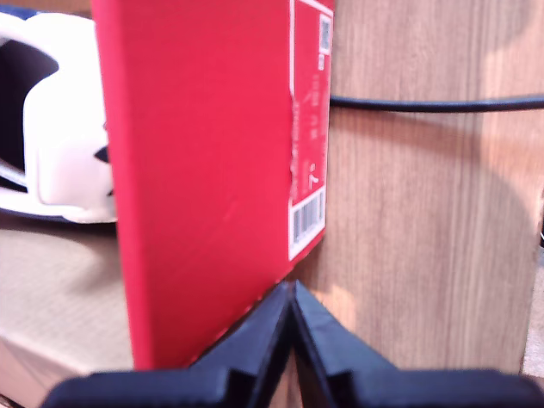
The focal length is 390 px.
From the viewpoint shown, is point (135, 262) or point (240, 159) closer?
point (135, 262)

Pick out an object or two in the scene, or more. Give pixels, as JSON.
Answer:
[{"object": "black cable", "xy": [435, 103]}]

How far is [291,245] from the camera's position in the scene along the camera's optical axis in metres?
0.141

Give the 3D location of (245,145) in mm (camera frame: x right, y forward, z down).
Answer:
(-7, 104, -16)

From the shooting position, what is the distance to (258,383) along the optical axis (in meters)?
0.076

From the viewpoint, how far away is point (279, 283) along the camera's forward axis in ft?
0.430

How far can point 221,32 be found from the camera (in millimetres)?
90

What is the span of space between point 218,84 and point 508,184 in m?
0.115

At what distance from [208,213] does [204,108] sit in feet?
0.079

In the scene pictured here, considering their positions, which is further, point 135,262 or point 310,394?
point 310,394

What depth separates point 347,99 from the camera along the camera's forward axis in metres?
0.163

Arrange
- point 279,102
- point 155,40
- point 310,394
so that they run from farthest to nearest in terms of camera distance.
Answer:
point 279,102 > point 310,394 > point 155,40

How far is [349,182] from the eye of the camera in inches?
6.75

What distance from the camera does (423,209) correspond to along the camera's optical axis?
15.9 centimetres

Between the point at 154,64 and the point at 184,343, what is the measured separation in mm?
59

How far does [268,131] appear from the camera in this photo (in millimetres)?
116

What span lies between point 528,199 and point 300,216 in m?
0.083

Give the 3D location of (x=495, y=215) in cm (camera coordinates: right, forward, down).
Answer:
(8.5, 14.7, 0.4)
